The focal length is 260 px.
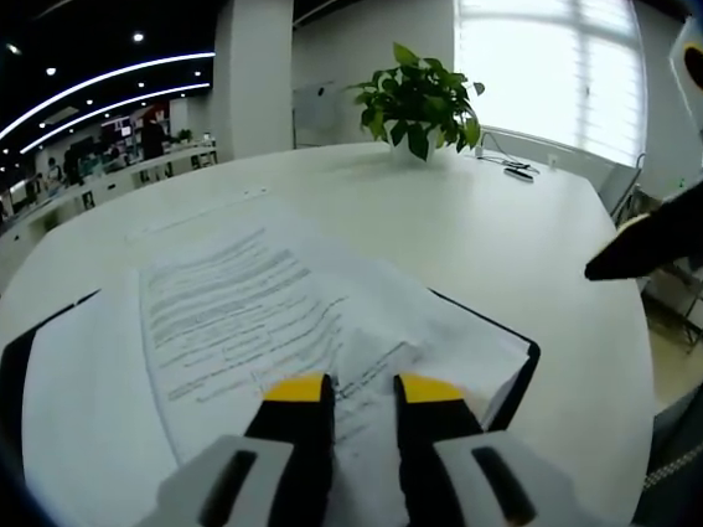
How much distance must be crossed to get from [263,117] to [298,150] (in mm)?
1804

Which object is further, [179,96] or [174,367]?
[179,96]

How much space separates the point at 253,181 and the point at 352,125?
2.522m

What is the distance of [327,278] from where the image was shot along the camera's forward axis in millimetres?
197

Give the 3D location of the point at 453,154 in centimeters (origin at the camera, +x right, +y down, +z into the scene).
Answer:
(43.1, -46.5, 98.2)

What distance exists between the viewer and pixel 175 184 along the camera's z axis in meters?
0.626

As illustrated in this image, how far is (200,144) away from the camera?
388.2 cm

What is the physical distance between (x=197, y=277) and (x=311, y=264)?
0.102 metres

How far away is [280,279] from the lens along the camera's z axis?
0.196 metres

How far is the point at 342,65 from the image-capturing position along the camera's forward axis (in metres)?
2.472

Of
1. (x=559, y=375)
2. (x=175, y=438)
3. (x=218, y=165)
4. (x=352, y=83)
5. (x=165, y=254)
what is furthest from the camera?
(x=352, y=83)

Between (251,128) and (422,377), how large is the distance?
2805 millimetres

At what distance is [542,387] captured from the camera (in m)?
0.110

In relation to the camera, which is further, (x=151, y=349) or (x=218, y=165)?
(x=218, y=165)

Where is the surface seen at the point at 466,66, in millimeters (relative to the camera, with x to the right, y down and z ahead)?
(991, -1724, 1628)

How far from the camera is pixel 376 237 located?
27.9 centimetres

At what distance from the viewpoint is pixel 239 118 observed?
2.142 metres

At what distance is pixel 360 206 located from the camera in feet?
1.199

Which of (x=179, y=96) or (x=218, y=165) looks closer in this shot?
(x=218, y=165)

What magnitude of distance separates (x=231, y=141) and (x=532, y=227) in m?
2.668

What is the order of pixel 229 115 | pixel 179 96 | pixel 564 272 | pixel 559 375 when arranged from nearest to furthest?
pixel 559 375 → pixel 564 272 → pixel 229 115 → pixel 179 96

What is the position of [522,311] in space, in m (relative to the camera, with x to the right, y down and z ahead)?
(0.132, 0.039, 0.169)

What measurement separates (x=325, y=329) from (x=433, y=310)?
0.219ft
